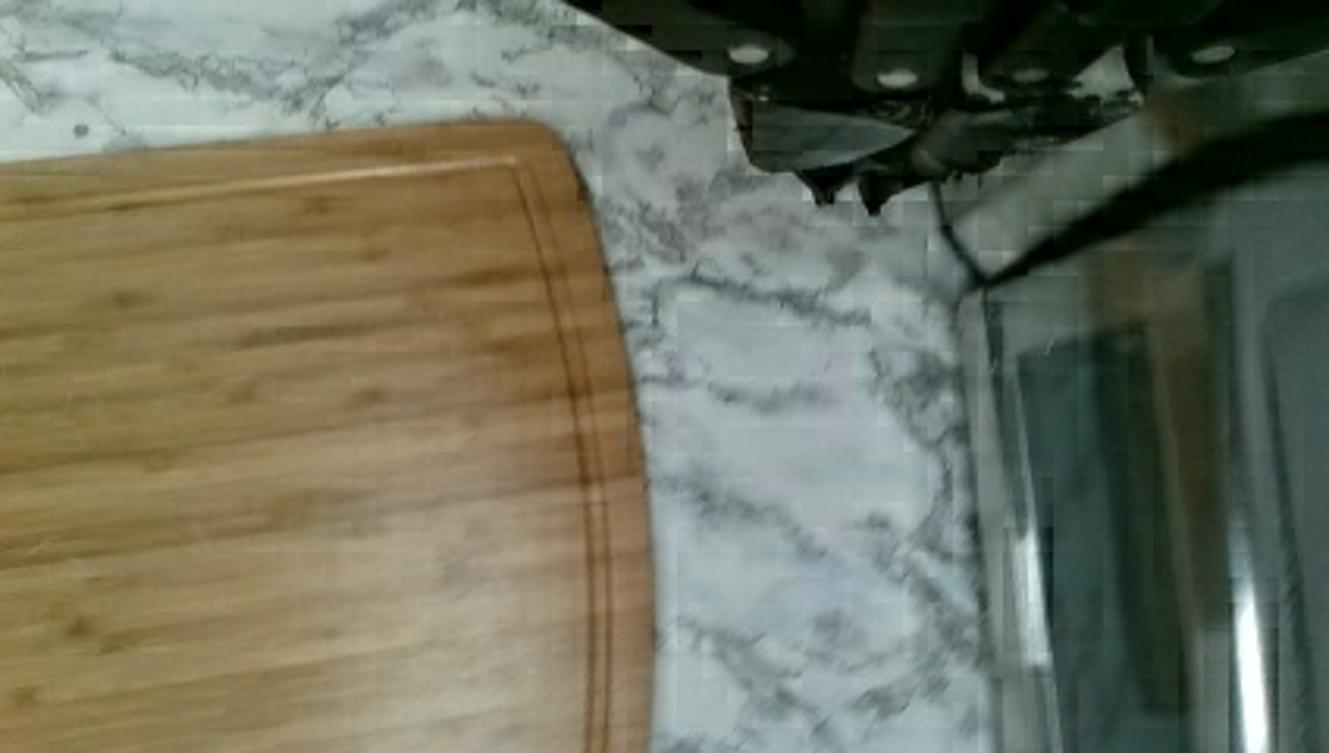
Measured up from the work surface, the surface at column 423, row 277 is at 0.018 m.
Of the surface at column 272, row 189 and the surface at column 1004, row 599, the surface at column 1004, row 599 is higher.
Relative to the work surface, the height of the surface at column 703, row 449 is 0.000 m.
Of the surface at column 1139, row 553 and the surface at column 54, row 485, the surface at column 1139, row 553 is higher.
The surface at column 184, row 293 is 0.017 m above the work surface.
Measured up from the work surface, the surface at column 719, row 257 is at 0.000 m.
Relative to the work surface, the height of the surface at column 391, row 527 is 0.018 m.
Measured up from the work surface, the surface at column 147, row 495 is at 0.017 m.
